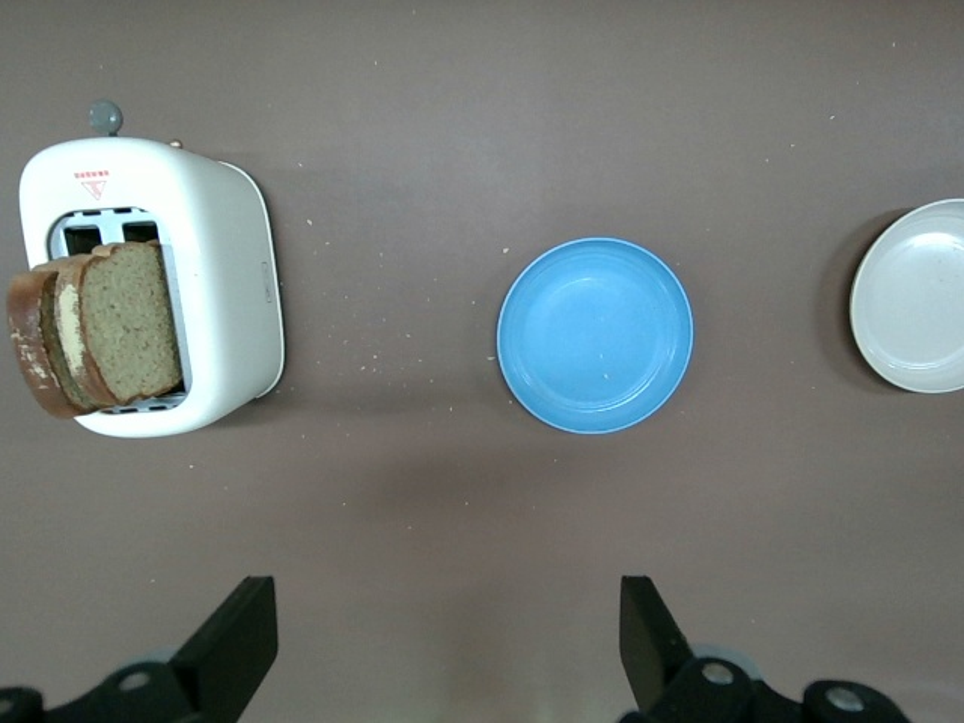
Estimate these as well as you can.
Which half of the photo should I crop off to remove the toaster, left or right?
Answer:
Left.
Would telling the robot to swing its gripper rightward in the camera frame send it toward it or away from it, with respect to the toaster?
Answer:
Away from it.
